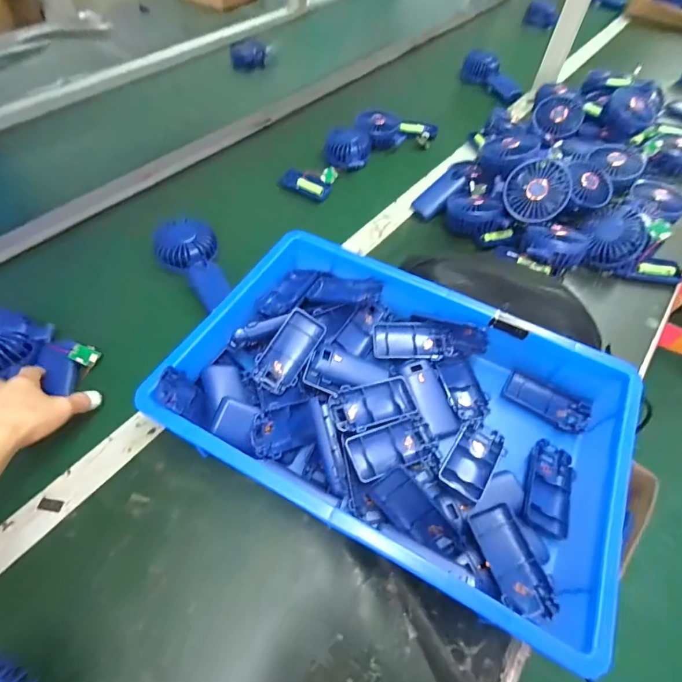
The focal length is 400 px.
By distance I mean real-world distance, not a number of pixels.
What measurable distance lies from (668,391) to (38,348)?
5.602 feet

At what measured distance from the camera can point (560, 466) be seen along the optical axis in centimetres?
43.5

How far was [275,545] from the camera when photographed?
38.3 cm

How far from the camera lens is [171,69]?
38.43 inches

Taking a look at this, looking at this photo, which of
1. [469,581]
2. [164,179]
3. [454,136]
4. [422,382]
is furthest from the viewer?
[454,136]

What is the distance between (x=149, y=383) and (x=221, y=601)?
0.209 meters

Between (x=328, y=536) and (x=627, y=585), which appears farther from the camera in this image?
(x=627, y=585)

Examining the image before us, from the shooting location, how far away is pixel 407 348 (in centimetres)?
49.5

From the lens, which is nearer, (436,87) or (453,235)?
(453,235)

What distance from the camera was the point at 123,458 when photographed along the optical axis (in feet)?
1.400

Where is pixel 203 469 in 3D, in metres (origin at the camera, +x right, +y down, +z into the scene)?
(-0.142, 0.133, 0.415)

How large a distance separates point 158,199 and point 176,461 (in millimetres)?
525

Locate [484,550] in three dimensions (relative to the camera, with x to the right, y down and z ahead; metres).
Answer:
(0.129, 0.189, 0.362)

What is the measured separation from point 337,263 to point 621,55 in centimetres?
114.8

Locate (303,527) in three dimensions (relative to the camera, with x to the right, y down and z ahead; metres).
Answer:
(-0.036, 0.181, 0.392)

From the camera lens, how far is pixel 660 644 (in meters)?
1.119

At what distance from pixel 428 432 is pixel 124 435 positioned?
0.331 m

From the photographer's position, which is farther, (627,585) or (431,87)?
(627,585)

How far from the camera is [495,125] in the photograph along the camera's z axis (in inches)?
30.84

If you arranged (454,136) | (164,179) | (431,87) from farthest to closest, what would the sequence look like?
1. (431,87)
2. (454,136)
3. (164,179)

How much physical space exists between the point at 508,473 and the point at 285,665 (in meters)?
0.276

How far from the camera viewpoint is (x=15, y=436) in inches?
14.10

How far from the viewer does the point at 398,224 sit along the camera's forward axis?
26.33 inches
